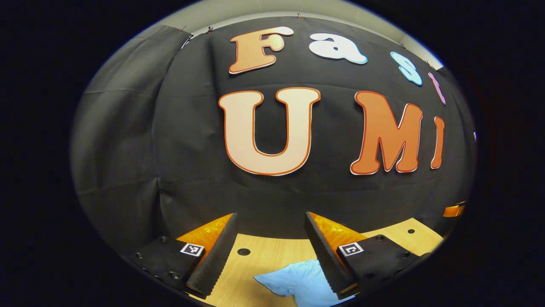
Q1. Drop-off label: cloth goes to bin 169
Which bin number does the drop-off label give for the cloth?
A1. The label gives bin 169.

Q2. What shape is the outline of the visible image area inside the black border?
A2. It is roughly oval.

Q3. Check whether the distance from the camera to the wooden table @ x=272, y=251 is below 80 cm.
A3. Yes

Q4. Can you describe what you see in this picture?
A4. A fisheye view shows two gripper fingers over a wooden surface with a crumpled light blue cloth on it, in front of a black backdrop decorated with large letters.

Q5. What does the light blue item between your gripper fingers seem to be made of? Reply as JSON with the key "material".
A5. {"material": "fabric"}

